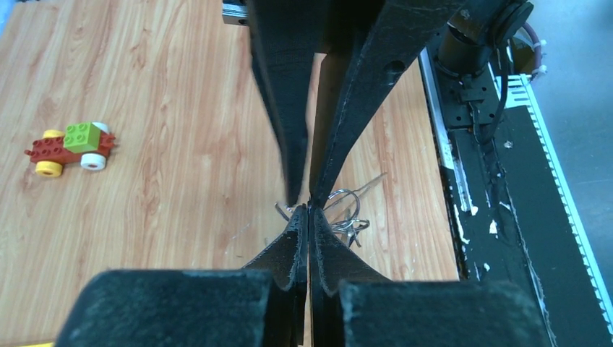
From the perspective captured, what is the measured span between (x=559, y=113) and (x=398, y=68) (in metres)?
0.400

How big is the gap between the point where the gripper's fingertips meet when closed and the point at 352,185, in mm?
237

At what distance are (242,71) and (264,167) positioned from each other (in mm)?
163

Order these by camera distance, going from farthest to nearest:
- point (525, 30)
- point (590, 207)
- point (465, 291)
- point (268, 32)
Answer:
point (525, 30)
point (590, 207)
point (268, 32)
point (465, 291)

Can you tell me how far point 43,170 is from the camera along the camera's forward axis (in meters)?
0.411

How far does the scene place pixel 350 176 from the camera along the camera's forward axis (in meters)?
0.385

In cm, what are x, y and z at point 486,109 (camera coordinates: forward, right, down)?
(39.0, 21.9, -8.4)

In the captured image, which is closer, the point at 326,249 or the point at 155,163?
the point at 326,249

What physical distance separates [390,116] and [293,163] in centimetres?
30.9

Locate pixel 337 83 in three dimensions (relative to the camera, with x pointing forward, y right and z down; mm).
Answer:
(116, 9, -35)

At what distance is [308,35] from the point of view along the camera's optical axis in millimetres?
89

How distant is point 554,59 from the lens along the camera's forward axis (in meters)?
0.415

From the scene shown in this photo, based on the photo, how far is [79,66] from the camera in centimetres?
50.4

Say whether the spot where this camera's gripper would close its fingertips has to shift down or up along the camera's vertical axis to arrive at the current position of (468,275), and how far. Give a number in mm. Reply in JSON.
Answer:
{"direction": "down", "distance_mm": 88}

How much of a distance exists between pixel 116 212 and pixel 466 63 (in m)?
0.484

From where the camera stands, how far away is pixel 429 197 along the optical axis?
0.366 metres

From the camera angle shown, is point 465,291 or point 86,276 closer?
point 465,291

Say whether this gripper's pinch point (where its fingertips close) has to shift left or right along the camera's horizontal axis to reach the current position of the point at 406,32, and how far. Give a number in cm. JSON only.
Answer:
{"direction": "right", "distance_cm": 2.9}

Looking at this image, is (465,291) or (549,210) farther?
(549,210)

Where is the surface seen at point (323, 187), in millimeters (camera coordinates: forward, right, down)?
(145, 5, 5)

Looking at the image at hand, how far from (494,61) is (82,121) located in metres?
0.597

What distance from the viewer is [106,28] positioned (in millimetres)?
530

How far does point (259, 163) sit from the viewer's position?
0.405m

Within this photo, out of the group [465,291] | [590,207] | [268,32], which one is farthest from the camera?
[590,207]

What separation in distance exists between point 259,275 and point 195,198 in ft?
1.276

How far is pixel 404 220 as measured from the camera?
1.178ft

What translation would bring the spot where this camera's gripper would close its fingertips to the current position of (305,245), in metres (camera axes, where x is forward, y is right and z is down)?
(-0.052, -0.001, 0.004)
